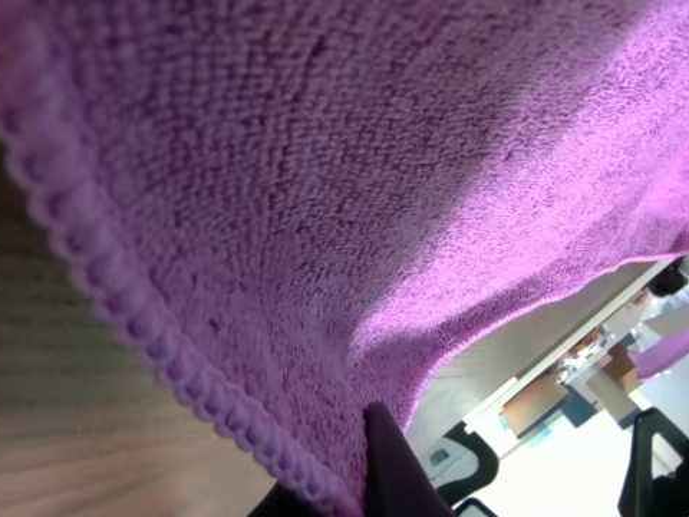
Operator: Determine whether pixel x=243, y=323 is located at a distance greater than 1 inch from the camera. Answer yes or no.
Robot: Yes.
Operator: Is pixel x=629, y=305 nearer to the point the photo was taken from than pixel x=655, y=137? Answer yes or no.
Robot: No.
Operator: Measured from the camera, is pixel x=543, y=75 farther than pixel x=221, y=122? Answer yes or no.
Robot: Yes.
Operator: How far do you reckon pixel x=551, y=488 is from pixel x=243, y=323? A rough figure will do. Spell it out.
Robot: One hundred sixteen inches.
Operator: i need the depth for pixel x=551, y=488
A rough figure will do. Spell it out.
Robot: Ninety-eight inches.
